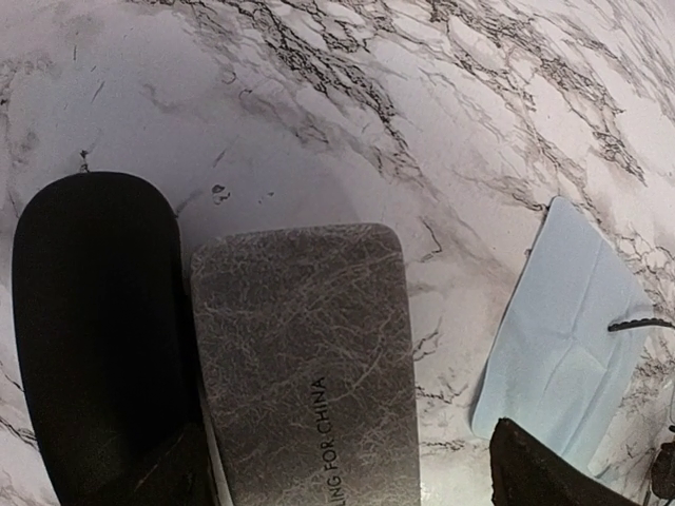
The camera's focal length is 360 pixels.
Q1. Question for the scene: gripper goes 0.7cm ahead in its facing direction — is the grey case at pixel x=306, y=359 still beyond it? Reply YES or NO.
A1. YES

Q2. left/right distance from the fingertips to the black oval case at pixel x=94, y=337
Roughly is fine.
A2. Left 3in

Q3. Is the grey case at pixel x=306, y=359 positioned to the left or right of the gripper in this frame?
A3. Left

